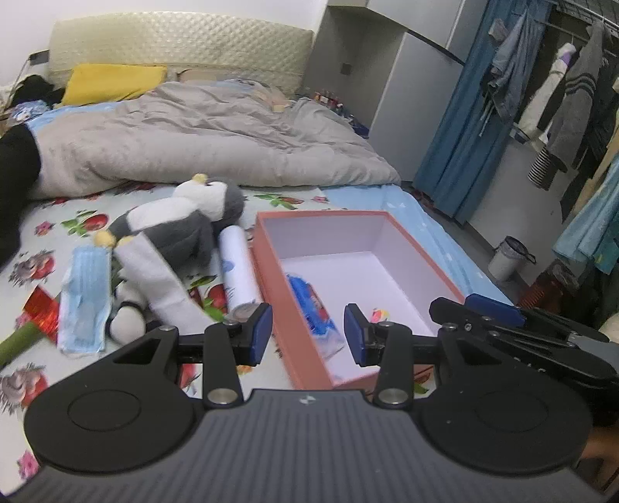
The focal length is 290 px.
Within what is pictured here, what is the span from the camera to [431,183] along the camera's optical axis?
2.377 meters

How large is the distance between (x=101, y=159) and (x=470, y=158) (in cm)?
232.5

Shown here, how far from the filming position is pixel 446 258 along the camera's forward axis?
0.753 m

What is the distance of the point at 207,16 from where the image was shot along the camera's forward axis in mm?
1304

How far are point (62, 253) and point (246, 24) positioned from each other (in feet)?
5.723

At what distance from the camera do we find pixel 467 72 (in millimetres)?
1767

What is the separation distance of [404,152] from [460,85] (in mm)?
780

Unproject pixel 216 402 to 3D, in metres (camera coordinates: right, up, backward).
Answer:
(-0.021, -0.037, -0.057)

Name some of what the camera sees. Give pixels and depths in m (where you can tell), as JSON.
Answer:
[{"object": "blue packet", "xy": [313, 313]}, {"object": "plush penguin", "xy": [181, 223], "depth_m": 0.446}, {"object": "orange box", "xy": [284, 285], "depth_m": 0.397}, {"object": "white roll", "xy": [238, 273], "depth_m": 0.471}, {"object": "face mask", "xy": [83, 300], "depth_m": 0.350}]

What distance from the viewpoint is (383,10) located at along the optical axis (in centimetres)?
127.8

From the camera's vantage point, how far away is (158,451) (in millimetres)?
38

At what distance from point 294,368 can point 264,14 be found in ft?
6.705

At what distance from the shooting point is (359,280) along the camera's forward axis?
61.4 cm

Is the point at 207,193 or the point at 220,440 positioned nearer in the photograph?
the point at 220,440

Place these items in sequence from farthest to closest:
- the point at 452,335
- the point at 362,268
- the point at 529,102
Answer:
the point at 529,102 → the point at 362,268 → the point at 452,335

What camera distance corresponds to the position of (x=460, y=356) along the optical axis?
7.4 cm

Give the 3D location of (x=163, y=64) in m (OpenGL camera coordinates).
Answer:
(-0.906, 1.115, -1.384)

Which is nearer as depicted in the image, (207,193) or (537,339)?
(537,339)
